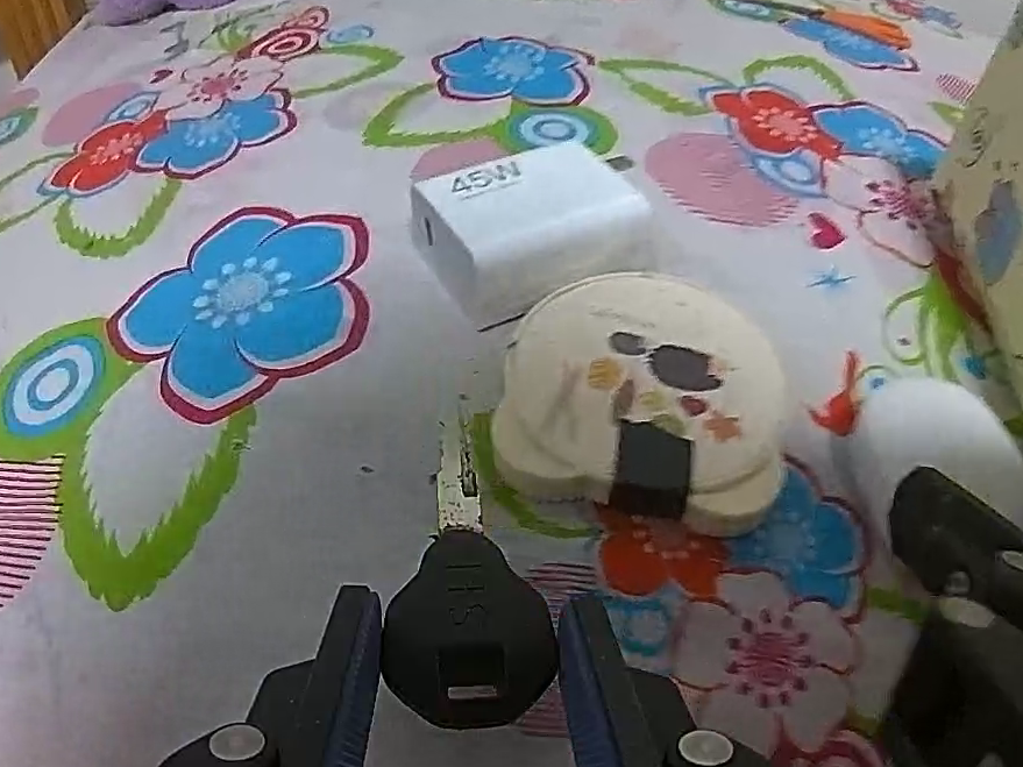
If a scanner read this picture from top to bottom, which of the white charger or the key at 470,644 would get scanned last?
The key.
If a flashlight at the key at 470,644 were aimed straight at the beige bear-shaped compact, which way across the photo would its beam point, left or right?
Right.
If a background remover erased everything farther away than the nearer of the white charger and the key at 470,644, would the white charger be erased?
Yes.
Suppose the camera faces due south. Is the beige bear-shaped compact on the east or west side of the key at 470,644?
West.
Is the claim 'the key at 470,644 is nearer the camera than the white charger' false?
No.
